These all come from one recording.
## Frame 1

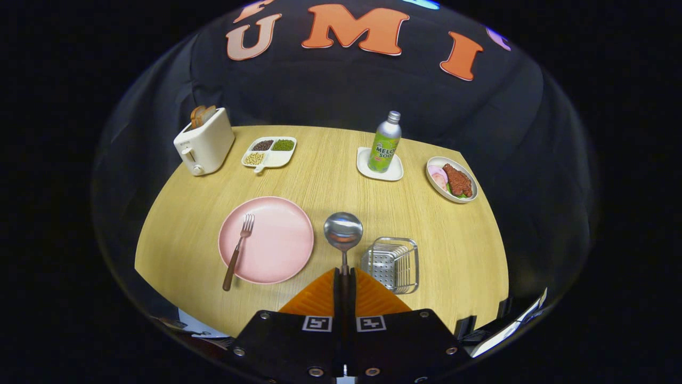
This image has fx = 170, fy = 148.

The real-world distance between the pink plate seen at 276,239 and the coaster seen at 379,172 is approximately 321 millimetres.
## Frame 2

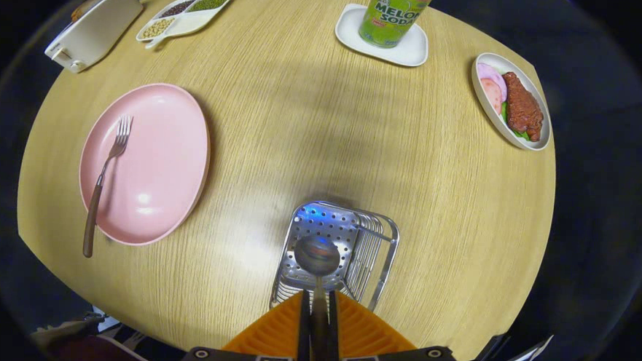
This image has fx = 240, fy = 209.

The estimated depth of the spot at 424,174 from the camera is 256 millimetres.
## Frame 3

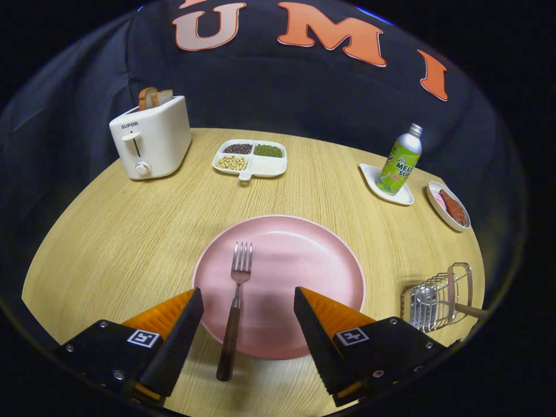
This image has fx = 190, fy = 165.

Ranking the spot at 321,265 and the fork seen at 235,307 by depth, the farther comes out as the spot at 321,265.
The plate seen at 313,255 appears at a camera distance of 242 millimetres.
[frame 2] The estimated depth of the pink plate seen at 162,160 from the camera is 227 millimetres.
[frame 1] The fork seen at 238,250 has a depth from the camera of 269 millimetres.
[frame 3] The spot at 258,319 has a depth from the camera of 172 millimetres.
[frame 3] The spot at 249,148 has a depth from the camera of 433 millimetres.
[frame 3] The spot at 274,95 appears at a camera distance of 525 millimetres.
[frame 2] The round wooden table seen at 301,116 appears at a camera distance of 252 millimetres.
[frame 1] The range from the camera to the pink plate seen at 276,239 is 318 millimetres.
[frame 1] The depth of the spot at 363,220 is 371 millimetres.
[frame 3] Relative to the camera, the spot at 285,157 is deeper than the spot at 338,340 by 344 millimetres.
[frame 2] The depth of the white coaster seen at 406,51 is 272 millimetres.
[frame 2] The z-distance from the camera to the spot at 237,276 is 227 millimetres.
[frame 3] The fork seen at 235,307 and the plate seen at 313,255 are 128 millimetres apart.
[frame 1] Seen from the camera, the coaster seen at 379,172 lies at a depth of 460 millimetres.
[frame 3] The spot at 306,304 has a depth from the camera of 117 millimetres.
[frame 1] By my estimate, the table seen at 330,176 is 446 millimetres from the camera.
